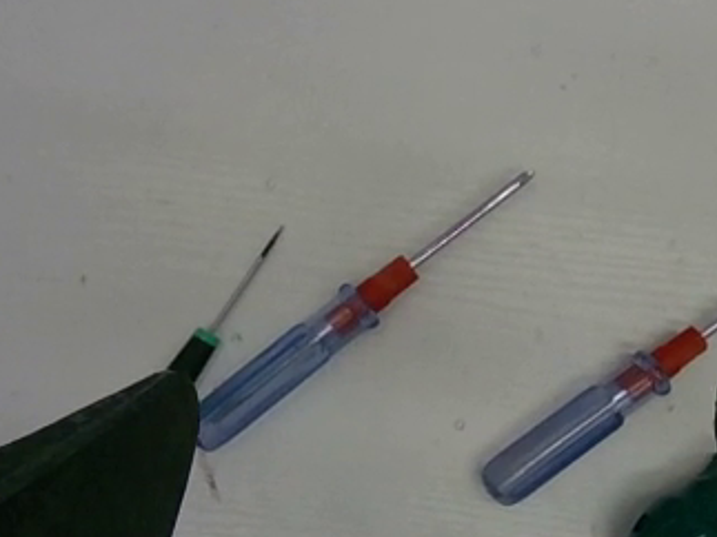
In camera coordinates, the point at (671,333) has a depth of 0.335 m.
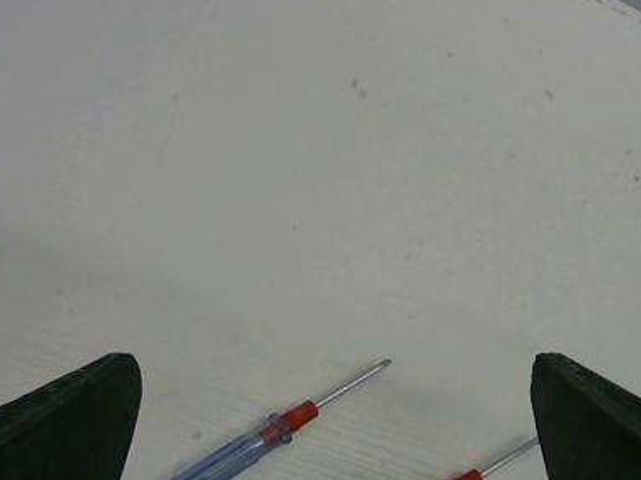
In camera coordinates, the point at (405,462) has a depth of 0.406 m.
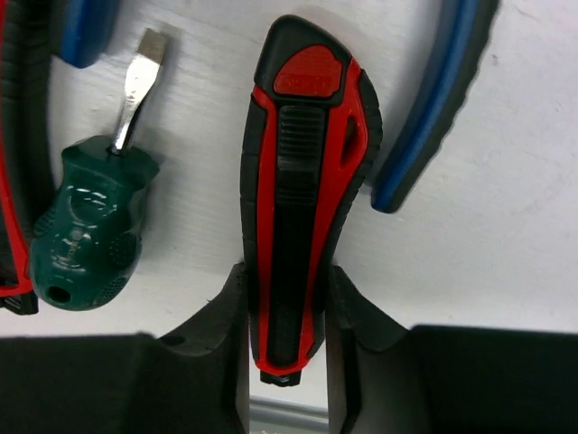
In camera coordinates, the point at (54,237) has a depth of 0.108 m.
